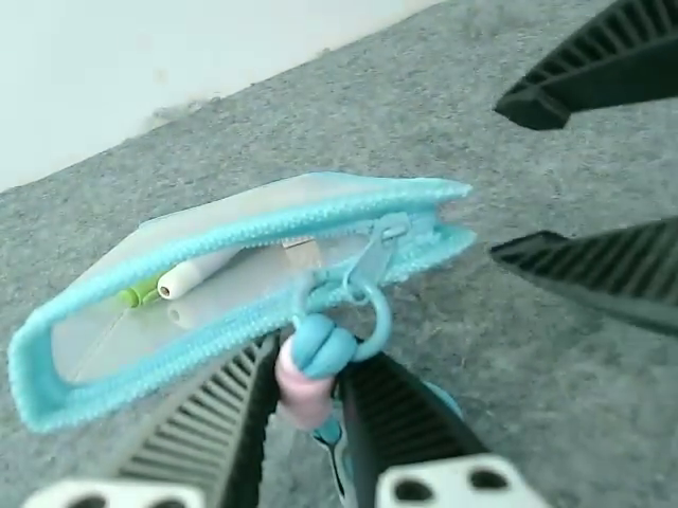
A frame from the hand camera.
Prompt: i need the depth for the blue bead at 316,345
Response: The photo places the blue bead at 316,345 at a depth of 0.100 m.

Prompt: closest to cam between the point at 590,414 and the slider at 389,227?
Response: In this photo, of the point at 590,414 and the slider at 389,227, the one closer to the camera is the slider at 389,227.

Prompt: For the point at 248,374 and the point at 494,210, which is farther from the camera?
Response: Between the point at 248,374 and the point at 494,210, the object deeper in the scene is the point at 494,210.

Prompt: Less than 0.06 m from the camera: is that where the point at 521,110 is? Write 1 for yes and 0 for no.
Response: 0

Prompt: Estimate the camera's range to the point at 144,441.
Response: The scene depth at the point at 144,441 is 0.084 m.

Prompt: Assess if the point at 661,206 is at a larger distance from the camera than the point at 221,175. Write 1 for yes and 0 for no.
Response: 0

